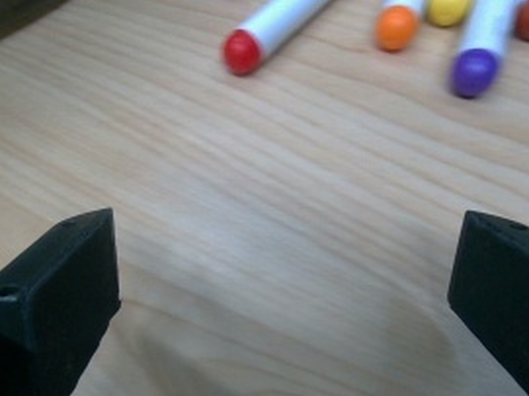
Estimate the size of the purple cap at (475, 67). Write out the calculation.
Actual span ≈ 1.5 cm
Opposite edges: (475, 49), (475, 96)
Span in pixels = 96 - 49 = 47 px
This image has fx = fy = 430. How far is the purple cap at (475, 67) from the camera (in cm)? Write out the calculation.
Depth = focal length · actual span / span in pixels = 430 · 1.5 / 47 = 13.7 cm
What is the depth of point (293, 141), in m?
0.141
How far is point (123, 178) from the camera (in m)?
0.138
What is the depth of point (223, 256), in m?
0.121
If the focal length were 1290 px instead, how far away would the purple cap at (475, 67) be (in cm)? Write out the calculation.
Depth = focal length · actual span / span in pixels = 1290 · 1.5 / 47 = 41.2 cm
